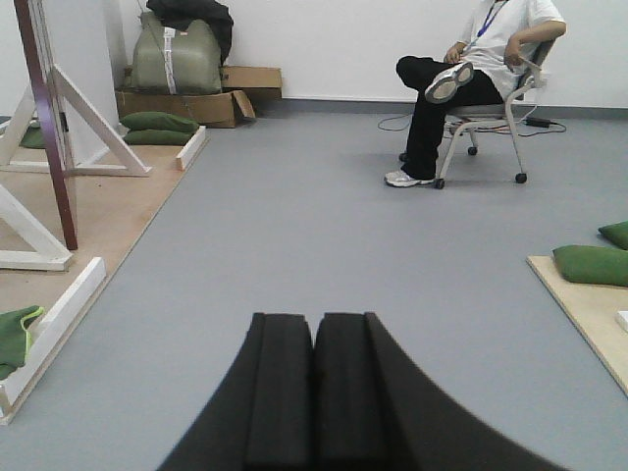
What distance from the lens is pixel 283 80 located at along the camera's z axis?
12.985ft

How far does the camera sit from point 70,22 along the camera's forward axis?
98.59 inches

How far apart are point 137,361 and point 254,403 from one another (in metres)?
1.422

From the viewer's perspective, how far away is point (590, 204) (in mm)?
2490

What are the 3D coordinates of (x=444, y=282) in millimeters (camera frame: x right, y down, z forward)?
(483, 228, 1802)

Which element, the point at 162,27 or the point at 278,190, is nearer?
the point at 278,190

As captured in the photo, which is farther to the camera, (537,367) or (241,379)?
(537,367)

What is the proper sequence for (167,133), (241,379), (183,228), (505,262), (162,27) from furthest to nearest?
(162,27) → (167,133) → (183,228) → (505,262) → (241,379)

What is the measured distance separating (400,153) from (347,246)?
131.4cm

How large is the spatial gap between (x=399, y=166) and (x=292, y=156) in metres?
0.659

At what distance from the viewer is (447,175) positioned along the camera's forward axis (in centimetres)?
280.5

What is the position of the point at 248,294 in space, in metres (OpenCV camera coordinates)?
(-0.224, 0.260, 1.698)

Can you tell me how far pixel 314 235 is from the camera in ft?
6.897

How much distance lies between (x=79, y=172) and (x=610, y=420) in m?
2.536

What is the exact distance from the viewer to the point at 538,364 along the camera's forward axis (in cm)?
142.3

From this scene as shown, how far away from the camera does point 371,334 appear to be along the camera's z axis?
12.7 cm

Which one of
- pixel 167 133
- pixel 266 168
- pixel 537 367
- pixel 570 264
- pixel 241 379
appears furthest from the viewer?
pixel 167 133

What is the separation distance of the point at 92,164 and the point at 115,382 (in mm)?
1748

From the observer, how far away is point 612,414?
49.69 inches

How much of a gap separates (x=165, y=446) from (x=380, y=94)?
11.089 ft

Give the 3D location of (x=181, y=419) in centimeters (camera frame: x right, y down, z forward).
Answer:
(-32.4, 48.9, 120.4)

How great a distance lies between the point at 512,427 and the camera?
1215 mm
